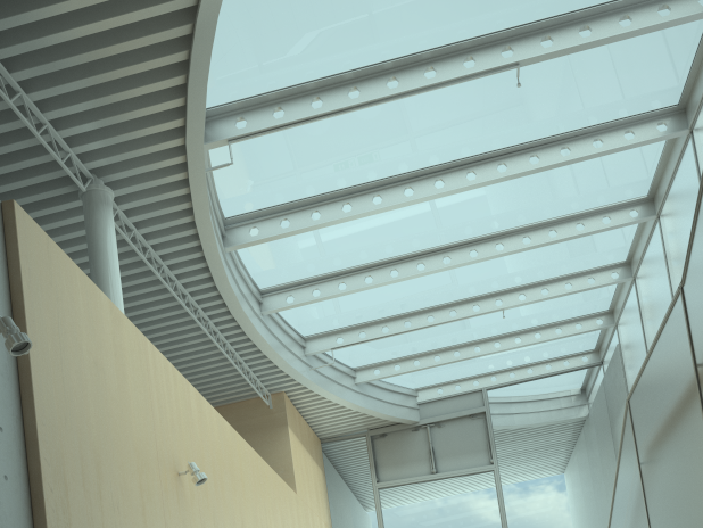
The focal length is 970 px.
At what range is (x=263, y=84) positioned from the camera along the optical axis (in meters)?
8.20

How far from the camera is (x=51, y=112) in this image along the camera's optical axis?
7.11 meters

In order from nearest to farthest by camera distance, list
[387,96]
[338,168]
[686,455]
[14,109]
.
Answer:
[686,455] → [14,109] → [387,96] → [338,168]

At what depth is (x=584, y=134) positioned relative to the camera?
982 cm

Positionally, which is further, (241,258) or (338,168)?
(241,258)

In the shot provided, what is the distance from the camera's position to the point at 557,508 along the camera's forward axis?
1503cm

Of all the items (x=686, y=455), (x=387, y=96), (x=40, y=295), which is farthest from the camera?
(x=387, y=96)

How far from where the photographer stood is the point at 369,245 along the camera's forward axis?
1101 centimetres

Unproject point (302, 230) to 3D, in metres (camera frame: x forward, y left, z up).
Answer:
(9.86, 0.47, 0.28)

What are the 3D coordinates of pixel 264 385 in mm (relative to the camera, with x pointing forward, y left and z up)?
(12923, 1147, -1518)

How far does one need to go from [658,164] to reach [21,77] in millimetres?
6478

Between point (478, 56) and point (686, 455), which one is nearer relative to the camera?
point (686, 455)

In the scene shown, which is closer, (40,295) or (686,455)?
(686,455)

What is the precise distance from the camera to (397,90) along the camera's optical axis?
8.28m

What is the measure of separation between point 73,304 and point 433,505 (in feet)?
33.4

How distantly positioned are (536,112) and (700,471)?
18.9 ft

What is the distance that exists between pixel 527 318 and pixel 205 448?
6.73m

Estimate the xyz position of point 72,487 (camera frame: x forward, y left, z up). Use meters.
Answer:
(5.42, 1.58, -1.20)

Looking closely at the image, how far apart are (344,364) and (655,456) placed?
9.64 meters

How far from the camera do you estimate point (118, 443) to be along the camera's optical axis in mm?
6366

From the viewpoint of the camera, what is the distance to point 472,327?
13944 mm

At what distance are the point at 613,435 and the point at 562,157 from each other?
686 cm

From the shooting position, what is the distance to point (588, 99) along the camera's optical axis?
933 centimetres
